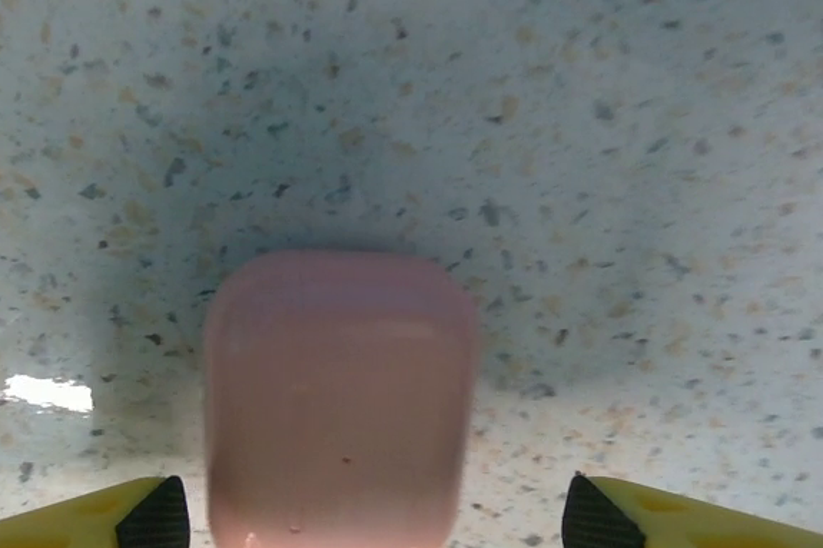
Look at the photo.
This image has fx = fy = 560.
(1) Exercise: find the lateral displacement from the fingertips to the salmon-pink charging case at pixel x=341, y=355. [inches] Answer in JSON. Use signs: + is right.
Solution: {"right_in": -0.2}
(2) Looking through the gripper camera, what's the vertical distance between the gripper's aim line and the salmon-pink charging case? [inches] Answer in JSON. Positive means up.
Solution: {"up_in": 1.0}
